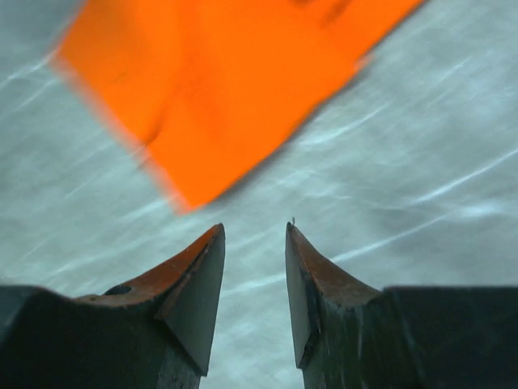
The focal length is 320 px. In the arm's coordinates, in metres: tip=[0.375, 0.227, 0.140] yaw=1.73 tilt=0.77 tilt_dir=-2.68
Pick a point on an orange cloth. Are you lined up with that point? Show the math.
Orange cloth: pixel (209, 83)
Where the gripper would land if lowered vertically: (301, 193)
Offset right in the picture ≈ -0.075 m
Offset up in the picture ≈ 0.090 m
Picture right, in the arm's axes = (cos(yaw), sin(yaw)) = (cos(1.73), sin(1.73)) = (-0.159, 0.987)
Picture up, in the arm's axes = (-sin(yaw), cos(yaw)) = (-0.987, -0.159)
Move = offset right × picture right + offset up × picture up = -0.075 × (-0.159, 0.987) + 0.090 × (-0.987, -0.159) = (-0.077, -0.088) m
New position = tip + move = (0.375, 0.227) + (-0.077, -0.088) = (0.298, 0.139) m
Distance to move = √((-0.077)² + (-0.088)²) = 0.117 m
Lined up (within 0.02 m)? 0.117 ≥ 0.02, so no
